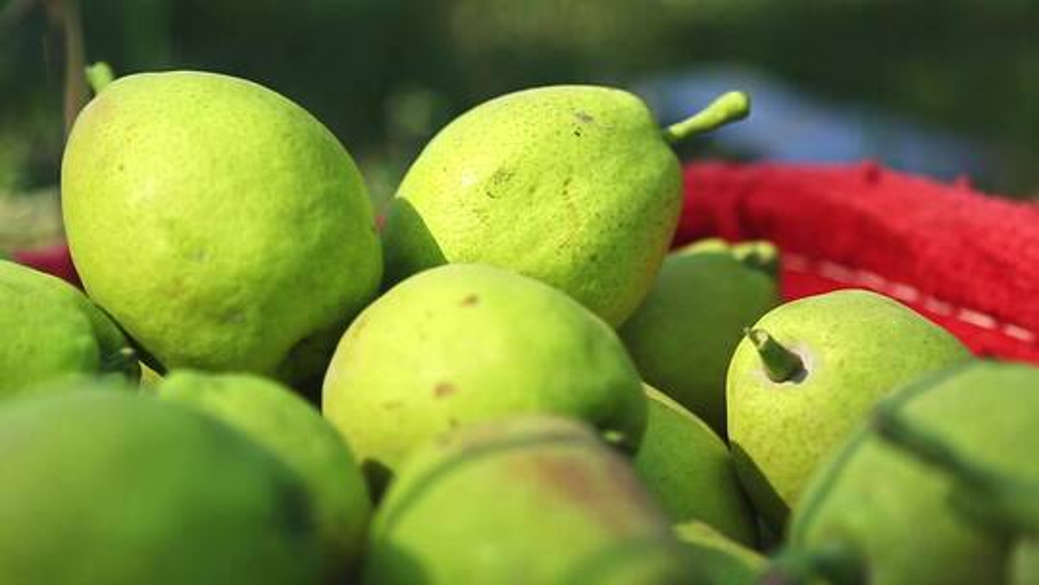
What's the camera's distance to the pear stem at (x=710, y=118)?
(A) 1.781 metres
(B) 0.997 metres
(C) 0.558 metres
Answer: C
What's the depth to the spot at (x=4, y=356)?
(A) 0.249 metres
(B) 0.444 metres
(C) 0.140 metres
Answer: B
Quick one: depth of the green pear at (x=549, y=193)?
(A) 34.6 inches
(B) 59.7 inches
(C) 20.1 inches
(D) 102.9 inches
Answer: C
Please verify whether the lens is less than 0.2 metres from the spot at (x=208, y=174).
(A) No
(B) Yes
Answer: A
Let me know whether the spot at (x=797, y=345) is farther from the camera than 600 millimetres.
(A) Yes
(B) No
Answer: B
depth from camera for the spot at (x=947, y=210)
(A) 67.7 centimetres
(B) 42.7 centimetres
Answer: A
